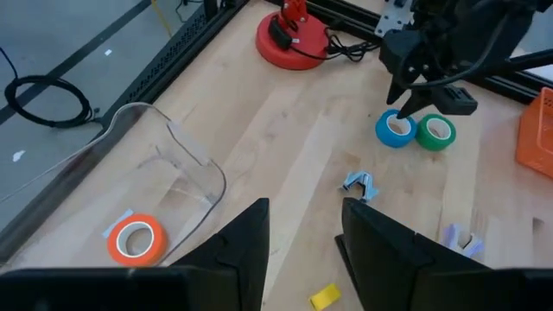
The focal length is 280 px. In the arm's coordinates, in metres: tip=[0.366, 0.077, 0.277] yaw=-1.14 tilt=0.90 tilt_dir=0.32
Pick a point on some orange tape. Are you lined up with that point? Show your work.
Orange tape: pixel (135, 239)
Spot straight below the gripper: (258, 290)
Gap right in the image ~ -0.157 m
Gap up in the image ~ 0.053 m
Image right, in the arm's axes = (cos(yaw), sin(yaw)) = (cos(-1.14), sin(-1.14)) = (0.418, -0.909)
Image up, in the arm's axes = (-sin(yaw), cos(yaw)) = (0.909, 0.418)
Move = gap right * image right + gap up * image up = -0.157 * (0.418, -0.909) + 0.053 * (0.909, 0.418) = (-0.017, 0.165) m
Target = tip + move = (0.366, 0.077) + (-0.017, 0.165) = (0.349, 0.242) m
Distance to move = sqrt((-0.017)**2 + 0.165**2) = 0.166 m
Lined up (within 0.02 m)? 0.166 >= 0.02, so no
